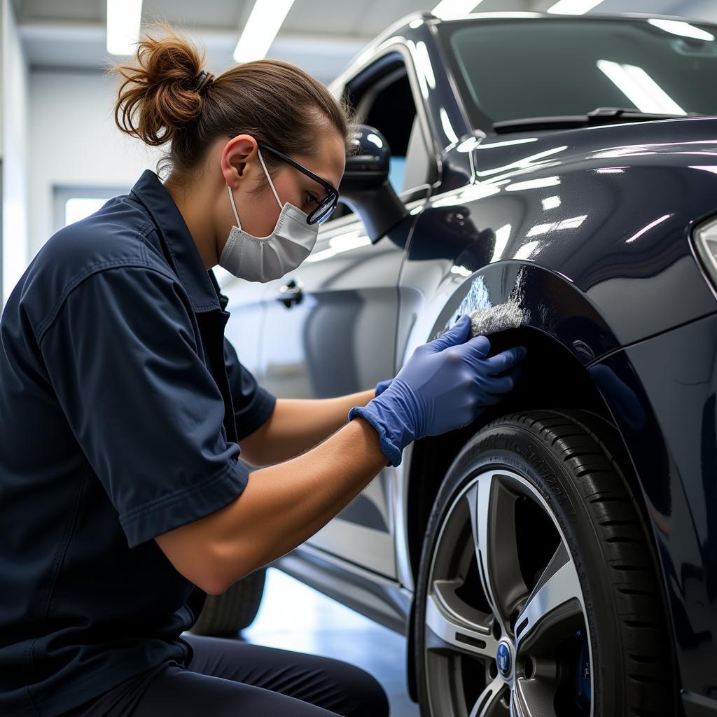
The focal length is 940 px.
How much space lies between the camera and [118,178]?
1145 centimetres

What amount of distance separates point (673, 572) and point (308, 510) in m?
0.44

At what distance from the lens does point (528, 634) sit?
1217 millimetres

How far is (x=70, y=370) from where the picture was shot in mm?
1138

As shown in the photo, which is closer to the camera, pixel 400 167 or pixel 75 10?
pixel 400 167

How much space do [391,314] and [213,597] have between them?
54.3 inches

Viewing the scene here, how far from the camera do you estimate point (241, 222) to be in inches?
54.4

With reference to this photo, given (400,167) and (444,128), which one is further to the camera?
(400,167)

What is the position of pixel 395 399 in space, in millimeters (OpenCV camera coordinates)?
(53, 58, 1321)

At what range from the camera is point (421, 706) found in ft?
4.92

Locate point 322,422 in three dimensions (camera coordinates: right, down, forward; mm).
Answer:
(-70, 124, 1813)

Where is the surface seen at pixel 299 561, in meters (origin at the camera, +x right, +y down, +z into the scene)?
(-0.15, 0.52, 2.39)

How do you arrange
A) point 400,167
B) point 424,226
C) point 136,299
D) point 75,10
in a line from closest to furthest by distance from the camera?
point 136,299 < point 424,226 < point 400,167 < point 75,10

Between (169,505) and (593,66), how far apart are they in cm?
146

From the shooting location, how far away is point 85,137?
11336 millimetres

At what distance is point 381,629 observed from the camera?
3.14 m

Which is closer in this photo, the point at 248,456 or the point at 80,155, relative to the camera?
the point at 248,456

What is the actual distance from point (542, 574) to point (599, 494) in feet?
0.58

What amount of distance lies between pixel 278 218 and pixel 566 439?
551 mm

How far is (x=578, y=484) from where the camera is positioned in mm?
1096

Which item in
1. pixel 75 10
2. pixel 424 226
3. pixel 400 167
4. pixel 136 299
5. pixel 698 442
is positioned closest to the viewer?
pixel 698 442

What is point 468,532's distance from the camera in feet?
4.69

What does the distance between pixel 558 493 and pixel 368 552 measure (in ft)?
2.80
